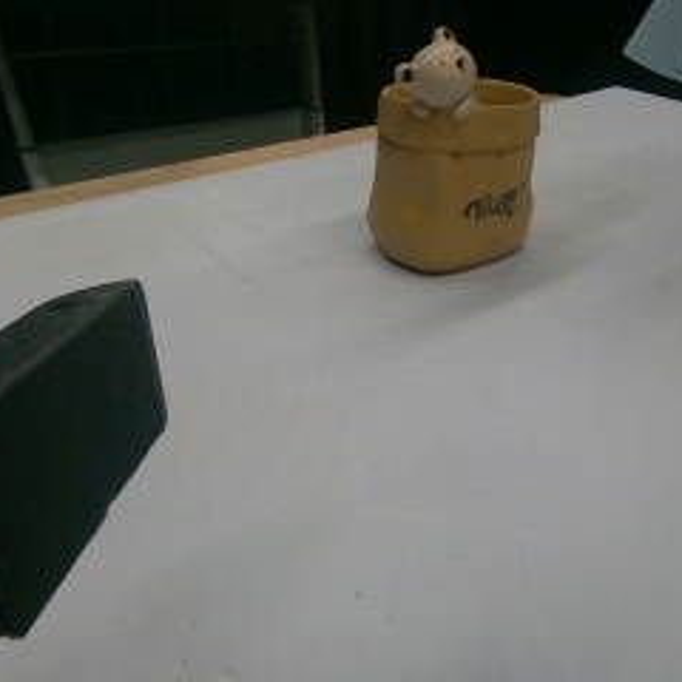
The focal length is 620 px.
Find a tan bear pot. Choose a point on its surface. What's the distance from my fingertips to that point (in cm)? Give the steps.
Where the fingertips would meet: at (463, 315), depth ≈ 10.8 cm
Tan bear pot: at (450, 206), depth ≈ 28.0 cm
Forward = object depth - fingertip depth = 28.0 - 10.8 = 17.2 cm
Right of the fingertips ≈ 0.2 cm
Down from the fingertips ≈ -5.7 cm
Total distance = sqrt(forward^2 + right^2 + down^2) = sqrt(17.2^2 + 0.2^2 + (-5.7)^2) = 18.1 cm
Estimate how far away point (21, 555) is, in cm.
6.0
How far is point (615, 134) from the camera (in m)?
0.53
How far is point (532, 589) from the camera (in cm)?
15.7
